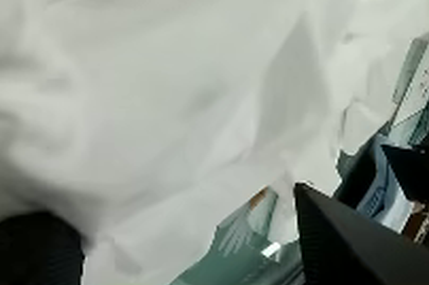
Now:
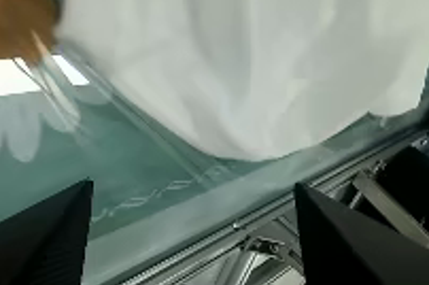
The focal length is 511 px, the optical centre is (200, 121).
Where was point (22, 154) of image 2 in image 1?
out of view
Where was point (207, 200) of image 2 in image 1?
out of view
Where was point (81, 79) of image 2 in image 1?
out of view
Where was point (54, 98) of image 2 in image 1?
out of view
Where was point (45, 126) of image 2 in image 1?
out of view
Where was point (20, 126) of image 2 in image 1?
out of view
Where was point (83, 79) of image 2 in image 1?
out of view
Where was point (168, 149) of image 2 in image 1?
out of view
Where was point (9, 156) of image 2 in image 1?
out of view
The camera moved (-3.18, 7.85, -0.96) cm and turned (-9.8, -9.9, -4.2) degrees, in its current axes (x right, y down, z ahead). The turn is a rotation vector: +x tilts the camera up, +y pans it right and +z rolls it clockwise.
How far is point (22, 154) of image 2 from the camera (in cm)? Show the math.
Match in image 1: out of view, so can't triangulate
Depth by eye ≈ 21.0 cm
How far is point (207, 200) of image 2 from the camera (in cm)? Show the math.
Match in image 1: out of view, so can't triangulate
Depth by eye ≈ 36.2 cm
